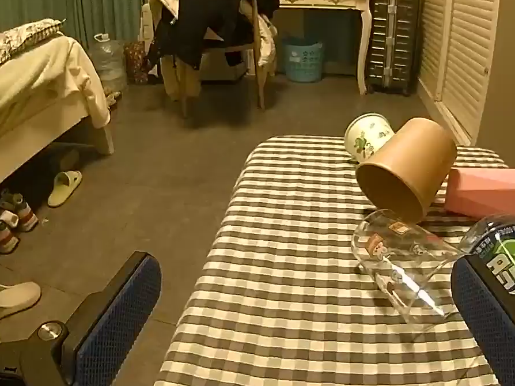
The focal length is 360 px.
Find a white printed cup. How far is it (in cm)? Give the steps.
Location: (368, 136)
Edges: (347, 151), (385, 118)
Size in the image = √((385 − 347)² + (151 − 118)²) = 50 px
Real size ≈ 6.8 cm
Depth = focal length × real size / size in the image = 360 × 6.8 / 50 = 49.0 cm
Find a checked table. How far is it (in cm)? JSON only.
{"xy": [295, 337], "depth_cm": 24.8}
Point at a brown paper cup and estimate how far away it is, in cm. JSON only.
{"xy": [407, 167], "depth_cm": 33.4}
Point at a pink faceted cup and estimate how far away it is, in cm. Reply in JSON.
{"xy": [488, 190], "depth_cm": 35.2}
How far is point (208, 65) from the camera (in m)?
2.372
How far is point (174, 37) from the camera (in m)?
1.620
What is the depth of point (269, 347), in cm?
23.9
